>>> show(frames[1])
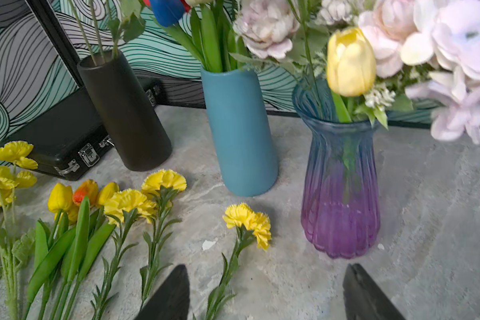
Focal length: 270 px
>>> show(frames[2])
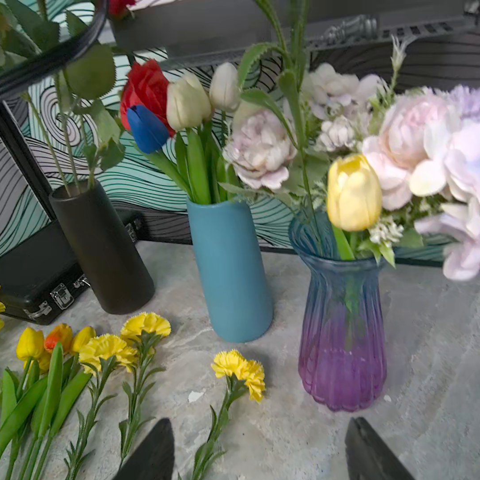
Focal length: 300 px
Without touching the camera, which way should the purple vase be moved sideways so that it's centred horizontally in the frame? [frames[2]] Left.
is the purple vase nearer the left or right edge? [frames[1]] Right.
